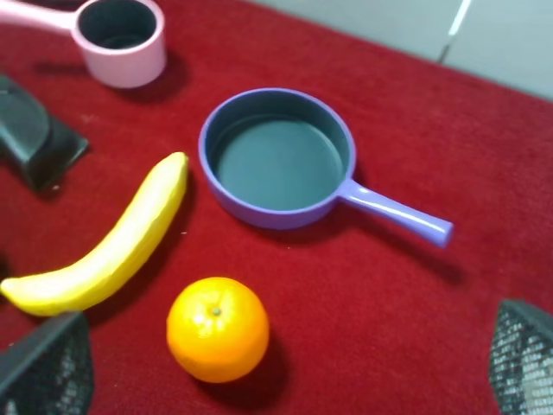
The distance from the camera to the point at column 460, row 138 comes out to 56.1 centimeters.
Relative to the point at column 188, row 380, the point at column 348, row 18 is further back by 22.4 centimeters.
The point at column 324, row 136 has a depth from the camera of 53.8 centimeters.
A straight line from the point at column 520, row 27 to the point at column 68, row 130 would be 48.4 centimeters long.
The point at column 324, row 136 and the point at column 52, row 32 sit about 32.7 centimeters from each other.
